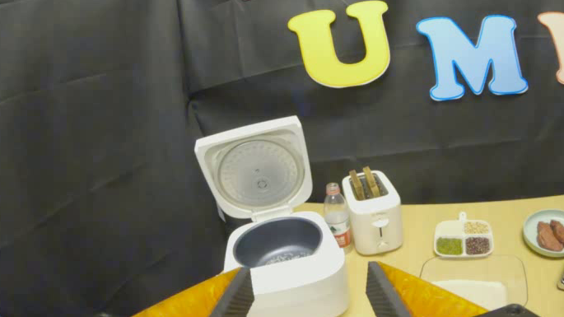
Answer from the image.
> Is the toaster near 375,221 at less than 16 inches from the camera?
no
> By how much does the camera's distance to the spot at pixel 142,12 exceed its distance to the white rice cooker near 289,270?
17 inches
> I'd like to know which is nearer the camera: the spot at pixel 347,234 or the spot at pixel 245,98.
the spot at pixel 347,234
> Depth reading at the spot at pixel 477,266?
18 inches
> Which of these two is further from the camera: the spot at pixel 451,170, the spot at pixel 183,153?
the spot at pixel 183,153
> how far away is the spot at pixel 226,119 from the camera in this shot
43 inches
